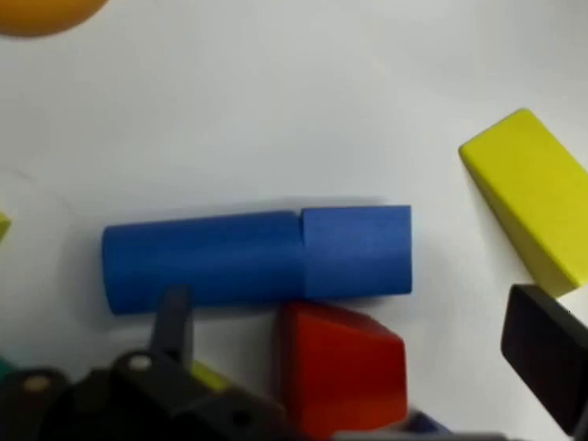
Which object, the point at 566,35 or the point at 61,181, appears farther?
the point at 566,35

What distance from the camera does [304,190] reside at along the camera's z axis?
201mm

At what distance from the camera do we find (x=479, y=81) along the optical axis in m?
0.209

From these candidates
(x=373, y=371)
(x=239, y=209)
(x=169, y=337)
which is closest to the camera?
(x=169, y=337)

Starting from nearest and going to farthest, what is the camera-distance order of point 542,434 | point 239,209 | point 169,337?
point 169,337 → point 239,209 → point 542,434

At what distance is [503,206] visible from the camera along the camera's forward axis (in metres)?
0.204

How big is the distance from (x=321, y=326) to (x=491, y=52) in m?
0.113

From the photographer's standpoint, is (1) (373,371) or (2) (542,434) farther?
(2) (542,434)

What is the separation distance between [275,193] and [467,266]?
7.3 cm

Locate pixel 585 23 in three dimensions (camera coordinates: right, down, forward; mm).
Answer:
(100, -68, 215)

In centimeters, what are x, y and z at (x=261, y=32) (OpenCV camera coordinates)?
(-1.1, -6.3, 19.6)

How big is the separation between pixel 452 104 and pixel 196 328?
11.7 centimetres

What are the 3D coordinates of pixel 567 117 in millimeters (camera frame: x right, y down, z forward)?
(95, -36, 215)

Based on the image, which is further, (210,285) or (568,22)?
(568,22)

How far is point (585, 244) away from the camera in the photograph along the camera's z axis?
0.197 metres

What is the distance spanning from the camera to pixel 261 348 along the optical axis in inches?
7.88

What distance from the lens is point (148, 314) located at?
0.193m

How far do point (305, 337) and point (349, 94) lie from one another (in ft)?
0.278

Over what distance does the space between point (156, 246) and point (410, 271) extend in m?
0.079

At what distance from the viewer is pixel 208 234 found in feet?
0.576

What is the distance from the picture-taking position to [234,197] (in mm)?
197

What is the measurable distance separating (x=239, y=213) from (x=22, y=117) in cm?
7.8

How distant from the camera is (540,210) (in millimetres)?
201
